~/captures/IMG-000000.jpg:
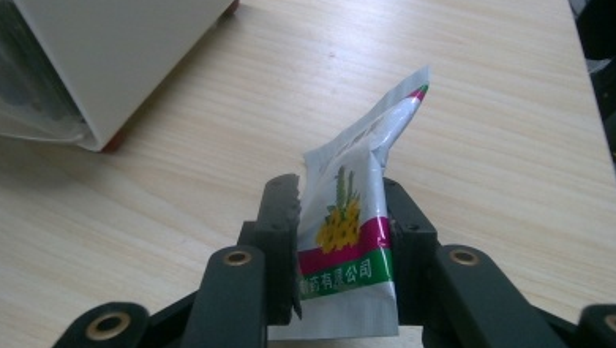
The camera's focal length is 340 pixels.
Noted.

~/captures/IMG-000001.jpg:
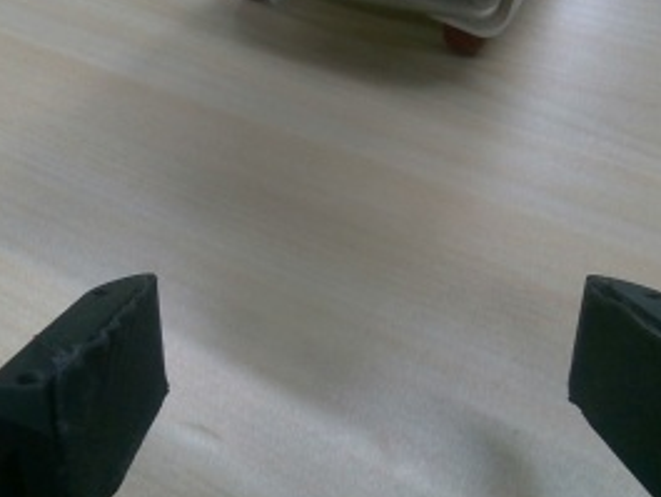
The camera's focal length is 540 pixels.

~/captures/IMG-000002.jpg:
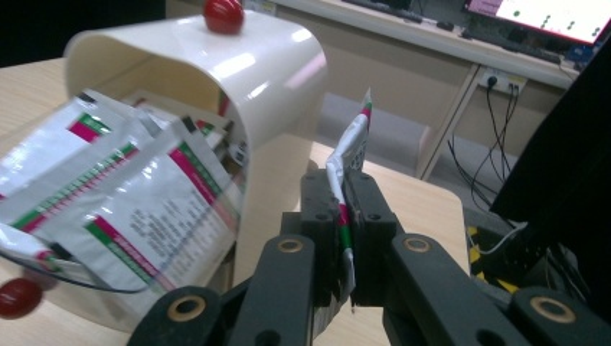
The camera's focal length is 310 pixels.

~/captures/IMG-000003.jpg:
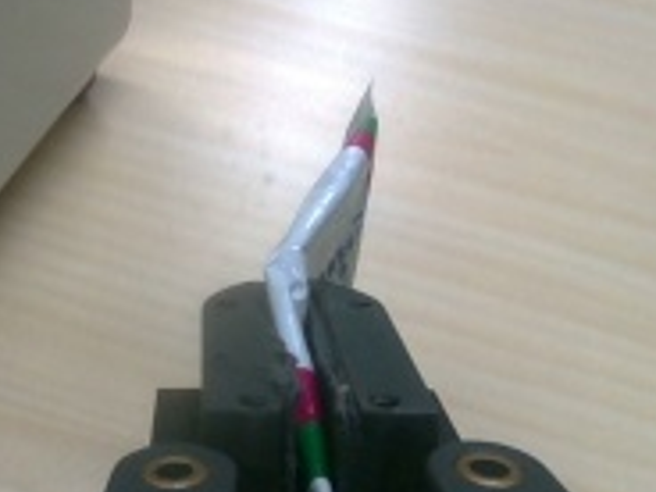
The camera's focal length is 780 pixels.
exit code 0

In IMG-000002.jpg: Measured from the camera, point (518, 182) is 1242 millimetres away.
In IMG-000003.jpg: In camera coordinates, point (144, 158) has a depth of 248 millimetres.
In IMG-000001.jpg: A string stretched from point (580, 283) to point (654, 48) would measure 120 millimetres.
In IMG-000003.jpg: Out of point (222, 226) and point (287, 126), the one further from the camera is point (287, 126).
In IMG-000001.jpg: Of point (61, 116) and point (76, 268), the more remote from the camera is point (61, 116).
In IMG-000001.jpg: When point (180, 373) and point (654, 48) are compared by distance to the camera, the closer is point (180, 373).
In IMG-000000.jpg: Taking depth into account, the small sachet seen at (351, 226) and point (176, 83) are 144 millimetres apart.
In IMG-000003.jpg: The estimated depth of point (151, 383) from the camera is 191 millimetres.
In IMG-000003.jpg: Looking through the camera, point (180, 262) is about 221 millimetres away.
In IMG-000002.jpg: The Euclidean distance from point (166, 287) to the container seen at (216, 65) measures 110 millimetres.
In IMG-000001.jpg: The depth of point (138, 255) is 149 millimetres.
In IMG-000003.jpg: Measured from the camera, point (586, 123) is 314 millimetres away.
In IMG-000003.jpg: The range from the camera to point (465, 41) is 341 millimetres.
